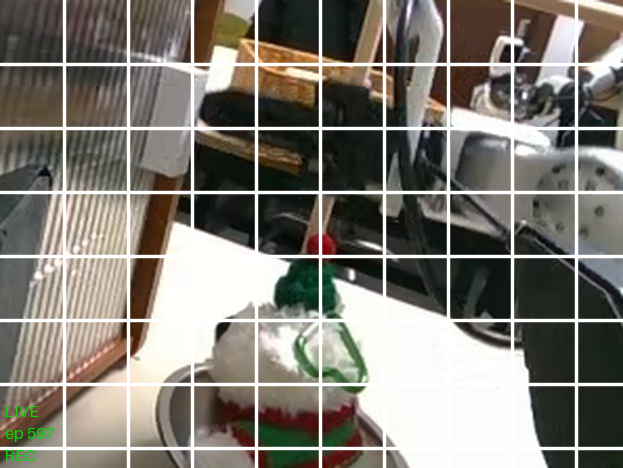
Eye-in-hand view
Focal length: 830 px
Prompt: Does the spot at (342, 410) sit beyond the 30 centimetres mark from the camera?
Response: Yes.

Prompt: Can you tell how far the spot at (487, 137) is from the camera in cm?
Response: 42.3 centimetres.

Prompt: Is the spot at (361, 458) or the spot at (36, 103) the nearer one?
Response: The spot at (36, 103).

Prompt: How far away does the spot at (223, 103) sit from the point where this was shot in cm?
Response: 43.6 centimetres.

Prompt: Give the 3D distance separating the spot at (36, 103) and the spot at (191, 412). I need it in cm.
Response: 18.5 centimetres.

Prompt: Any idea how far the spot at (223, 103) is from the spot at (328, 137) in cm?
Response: 6.0 centimetres.

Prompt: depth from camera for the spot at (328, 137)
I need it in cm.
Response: 42.5 centimetres.

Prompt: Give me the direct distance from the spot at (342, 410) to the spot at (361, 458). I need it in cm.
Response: 4.4 centimetres.

